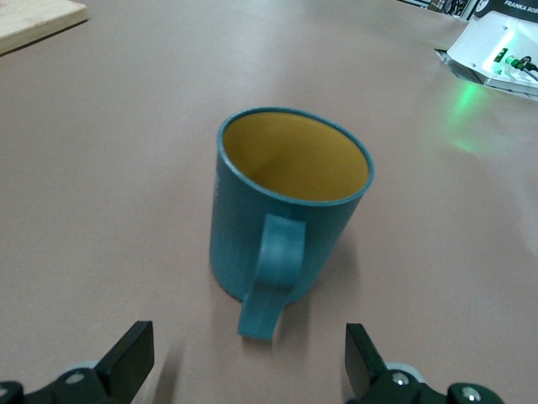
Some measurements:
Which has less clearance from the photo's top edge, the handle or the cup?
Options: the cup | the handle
the cup
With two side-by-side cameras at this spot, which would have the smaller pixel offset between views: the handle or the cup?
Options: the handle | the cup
the cup
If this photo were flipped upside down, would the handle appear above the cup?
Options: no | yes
yes
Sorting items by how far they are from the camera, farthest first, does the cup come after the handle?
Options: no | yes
no
